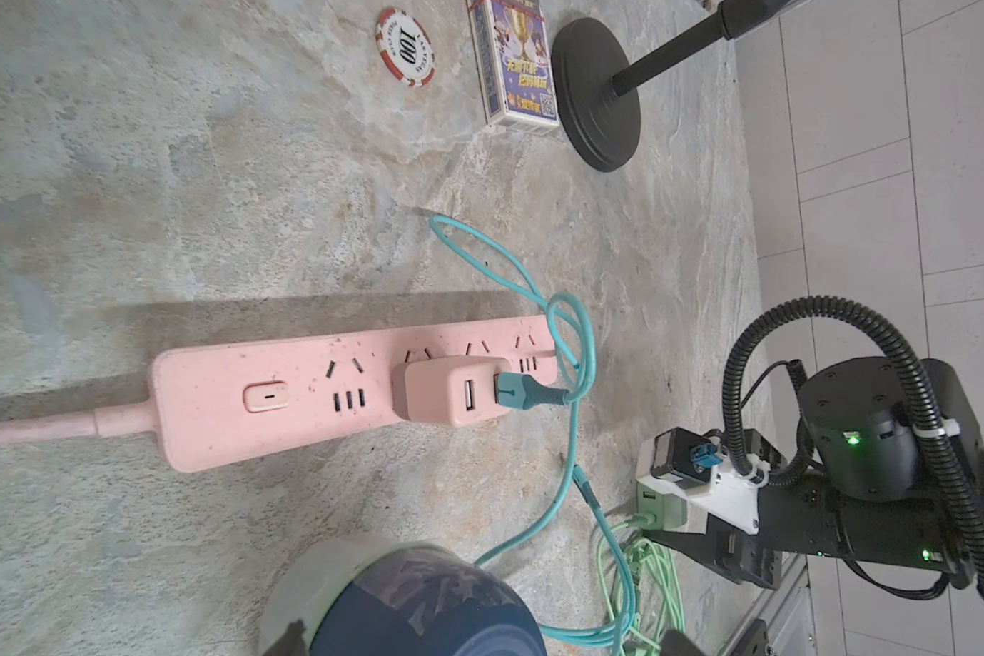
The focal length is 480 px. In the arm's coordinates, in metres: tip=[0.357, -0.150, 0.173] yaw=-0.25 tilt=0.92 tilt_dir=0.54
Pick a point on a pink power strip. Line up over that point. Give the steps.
Pink power strip: at (251, 399)
Where the gripper would land: (241, 536)
Error right in the image ≈ -0.009 m (as if seen from straight overhead; perspective puts the point's pixel right of the landing spot)
Error up in the image ≈ 0.054 m
Image right, in the arm's axes = (cos(yaw), sin(yaw)) = (cos(-0.25), sin(-0.25)) = (0.969, -0.247)
Image up, in the arm's axes = (-sin(yaw), cos(yaw)) = (0.247, 0.969)
Move = error right · image right + error up · image up = -0.009 · (0.969, -0.247) + 0.054 · (0.247, 0.969) = (0.005, 0.055) m
Goal = tip + move = (0.357, -0.150) + (0.005, 0.055) = (0.362, -0.095) m
Distance to move = √(0.005² + 0.055²) = 0.055 m
Lined up before the move (within 0.02 m)? 0.055 ≥ 0.02, so no
